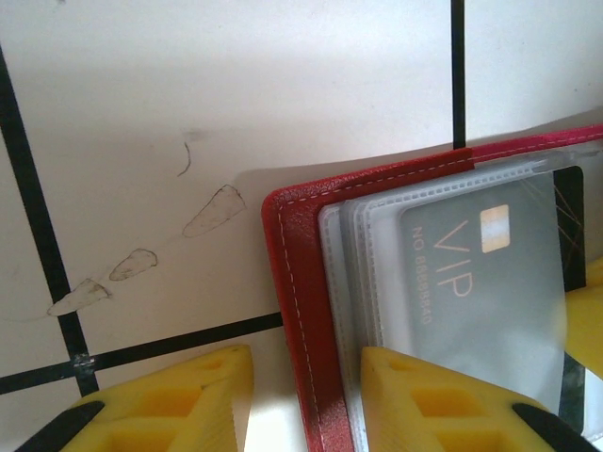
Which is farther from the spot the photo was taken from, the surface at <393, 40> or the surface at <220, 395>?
The surface at <393, 40>.
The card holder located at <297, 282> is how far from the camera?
84 millimeters.
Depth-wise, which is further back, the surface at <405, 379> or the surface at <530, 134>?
The surface at <530, 134>.
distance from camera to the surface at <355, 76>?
87 millimeters.
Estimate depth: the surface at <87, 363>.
83 millimeters.
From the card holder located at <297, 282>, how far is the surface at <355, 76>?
49 millimeters.
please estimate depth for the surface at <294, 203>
82 millimeters.
